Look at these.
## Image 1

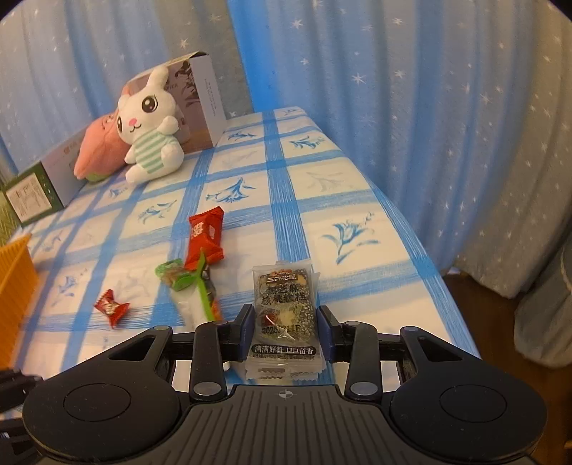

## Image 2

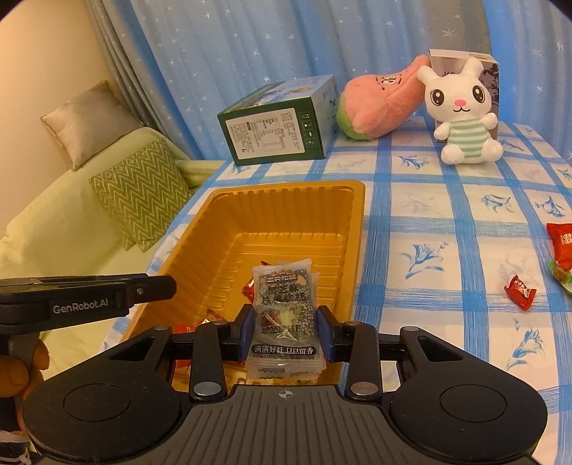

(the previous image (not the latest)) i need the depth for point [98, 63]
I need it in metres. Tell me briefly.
Looks like 0.519 meters.
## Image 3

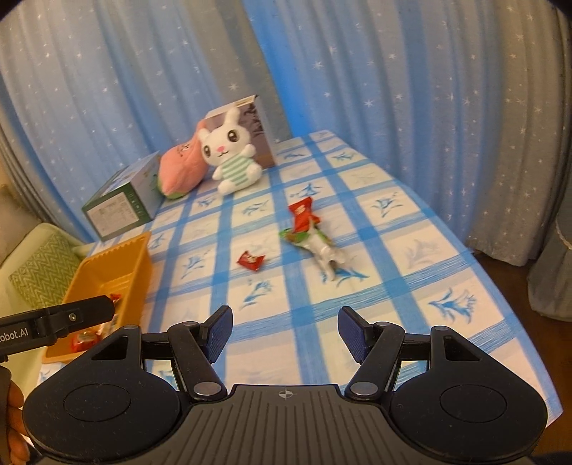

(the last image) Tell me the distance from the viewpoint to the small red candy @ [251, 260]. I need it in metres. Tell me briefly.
It's 0.405 meters away.
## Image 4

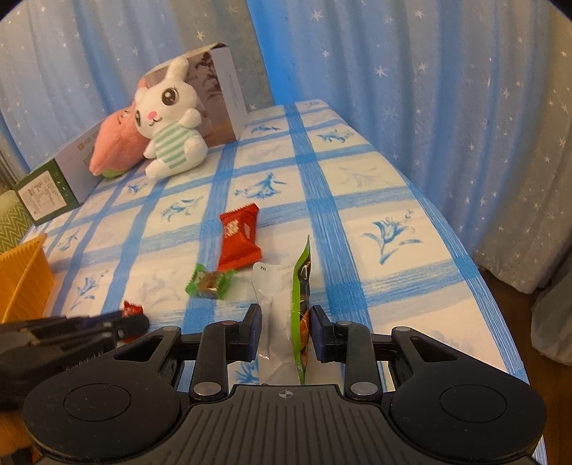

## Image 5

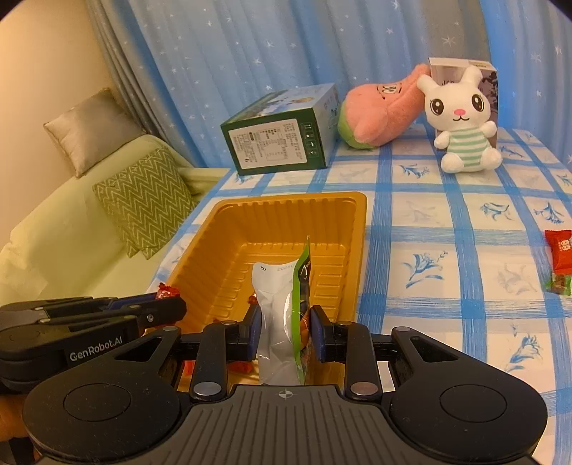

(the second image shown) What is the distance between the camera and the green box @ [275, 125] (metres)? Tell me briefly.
Looks like 0.474 meters.
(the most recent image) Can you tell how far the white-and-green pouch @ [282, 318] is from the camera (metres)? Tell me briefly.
Approximately 0.137 meters.
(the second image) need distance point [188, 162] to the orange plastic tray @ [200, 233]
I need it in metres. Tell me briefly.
Close to 1.024 meters.
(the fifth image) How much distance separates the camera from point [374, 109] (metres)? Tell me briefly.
Maybe 0.447 meters.
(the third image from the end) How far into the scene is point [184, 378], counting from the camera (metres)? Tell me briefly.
0.060 meters from the camera.
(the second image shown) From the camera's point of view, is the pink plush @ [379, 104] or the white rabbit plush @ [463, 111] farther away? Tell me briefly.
the pink plush
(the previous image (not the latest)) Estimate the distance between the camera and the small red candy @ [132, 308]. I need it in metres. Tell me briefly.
The depth is 0.211 meters.
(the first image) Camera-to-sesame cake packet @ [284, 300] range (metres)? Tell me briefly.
I'd estimate 0.147 meters.
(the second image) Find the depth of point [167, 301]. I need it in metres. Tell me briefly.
Somewhere near 0.278 meters.
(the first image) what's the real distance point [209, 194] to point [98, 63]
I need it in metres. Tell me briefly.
Somewhere around 0.709 meters.
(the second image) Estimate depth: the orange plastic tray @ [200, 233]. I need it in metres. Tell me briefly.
Roughly 0.339 meters.
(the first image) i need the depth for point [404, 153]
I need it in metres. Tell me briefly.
About 0.603 meters.
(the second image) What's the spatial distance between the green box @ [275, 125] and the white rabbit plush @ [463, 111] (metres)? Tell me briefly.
It's about 0.342 meters.
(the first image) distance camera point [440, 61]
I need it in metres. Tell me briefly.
Depth: 0.449 meters.
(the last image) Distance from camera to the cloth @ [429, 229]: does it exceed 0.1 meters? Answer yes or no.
Yes.
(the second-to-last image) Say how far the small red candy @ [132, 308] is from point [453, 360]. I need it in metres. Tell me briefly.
The distance is about 0.241 meters.
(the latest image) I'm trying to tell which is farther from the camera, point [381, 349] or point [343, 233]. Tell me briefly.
Farther: point [343, 233]
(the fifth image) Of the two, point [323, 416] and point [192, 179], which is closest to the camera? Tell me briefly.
Point [323, 416].
